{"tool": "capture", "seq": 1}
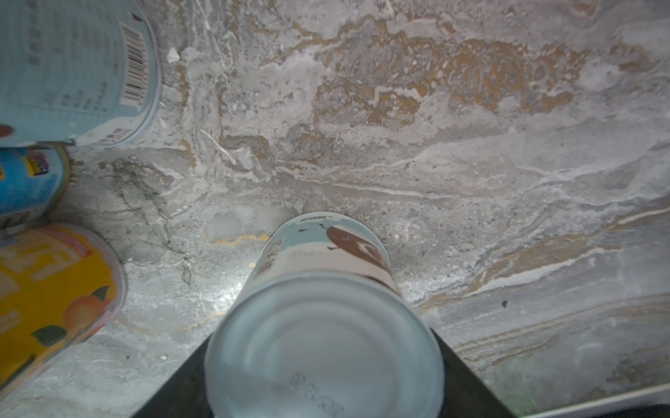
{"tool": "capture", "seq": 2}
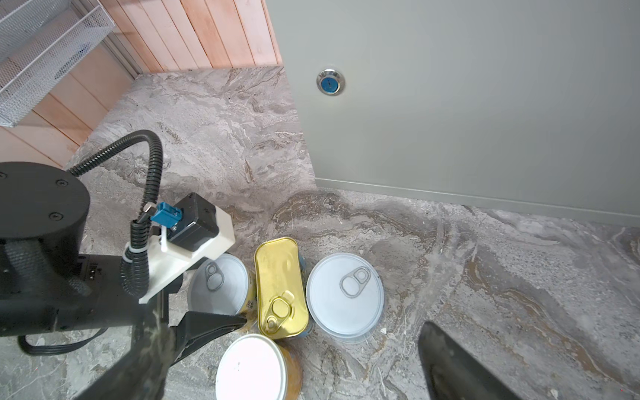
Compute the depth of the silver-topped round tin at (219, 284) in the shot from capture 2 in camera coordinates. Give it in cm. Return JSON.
{"value_cm": 27.4}
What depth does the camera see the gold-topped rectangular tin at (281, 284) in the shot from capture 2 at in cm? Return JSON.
{"value_cm": 27.6}
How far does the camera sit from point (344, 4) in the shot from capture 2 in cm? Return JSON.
{"value_cm": 17.6}
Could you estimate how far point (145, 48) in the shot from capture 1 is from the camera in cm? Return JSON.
{"value_cm": 10.1}
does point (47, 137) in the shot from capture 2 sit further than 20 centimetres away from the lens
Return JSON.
{"value": true}
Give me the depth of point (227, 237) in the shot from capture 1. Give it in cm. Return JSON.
{"value_cm": 13.1}
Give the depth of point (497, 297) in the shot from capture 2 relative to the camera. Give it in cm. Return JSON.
{"value_cm": 28.6}
